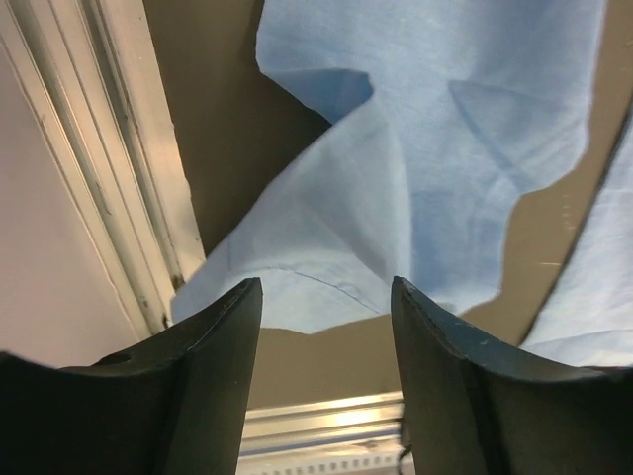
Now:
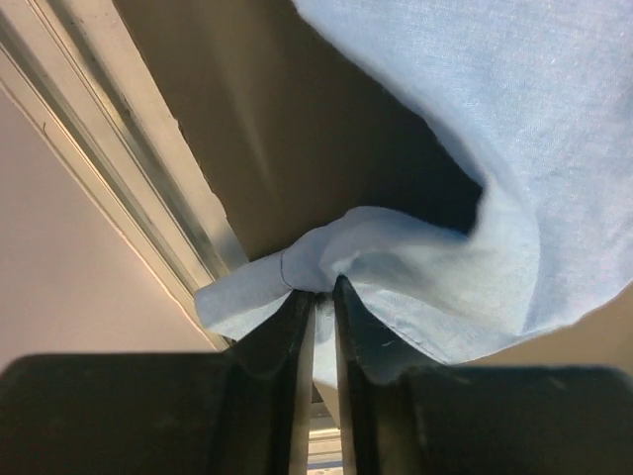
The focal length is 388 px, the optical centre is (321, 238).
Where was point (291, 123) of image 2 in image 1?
[248, 139]
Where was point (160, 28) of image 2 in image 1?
[180, 70]
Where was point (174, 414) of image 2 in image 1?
on the gripper
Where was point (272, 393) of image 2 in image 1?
on the gripper
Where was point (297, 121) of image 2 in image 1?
[252, 138]
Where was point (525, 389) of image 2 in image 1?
on the gripper
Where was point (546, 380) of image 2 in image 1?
on the gripper
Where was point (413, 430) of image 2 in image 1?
on the gripper
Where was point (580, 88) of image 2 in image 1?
[412, 143]
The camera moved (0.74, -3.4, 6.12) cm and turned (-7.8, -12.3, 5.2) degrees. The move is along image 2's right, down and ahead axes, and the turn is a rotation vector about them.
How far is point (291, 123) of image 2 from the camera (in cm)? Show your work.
Same point in image 1: (248, 139)
Lens distortion: small
Corrected for the turn = (248, 139) rotated by (7.8, 12.3, -5.2) degrees = (320, 86)
Disparity in y = 86 − 123 = -37 px
Pixels from centre = 86 − 238 = -152 px
Depth = (focal length × move down − pixels from centre × move ahead) ÷ disparity = (388 × (-3.4) − (-152) × 6.12) ÷ (-37) = (-1319.2 − (-930.24)) ÷ (-37) = -388.96 ÷ (-37) = 10.5 cm
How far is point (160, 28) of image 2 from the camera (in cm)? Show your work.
Same point in image 1: (180, 70)
Lens distortion: small
Corrected for the turn = (180, 70) rotated by (7.8, 12.3, -5.2) degrees = (246, 25)
Disparity in x = 246 − 160 = 86 px
Pixels from centre = 246 − 321 = -75 px
Depth = (focal length × move right − pixels from centre × move ahead) ÷ disparity = (388 × 0.74 − (-75) × 6.12) ÷ 86 = (287.12 − (-459)) ÷ 86 = 746.12 ÷ 86 = 8.7 cm
